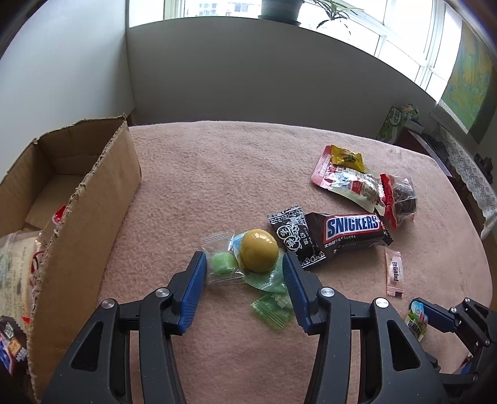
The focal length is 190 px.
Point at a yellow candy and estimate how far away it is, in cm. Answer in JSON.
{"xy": [257, 246], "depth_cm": 11.2}
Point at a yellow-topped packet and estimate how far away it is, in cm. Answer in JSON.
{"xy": [344, 157], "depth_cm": 19.9}
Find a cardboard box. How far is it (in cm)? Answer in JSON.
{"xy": [85, 166], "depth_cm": 14.7}
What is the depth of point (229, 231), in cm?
14.0
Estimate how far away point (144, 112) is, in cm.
56.8
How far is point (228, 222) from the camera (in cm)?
14.4
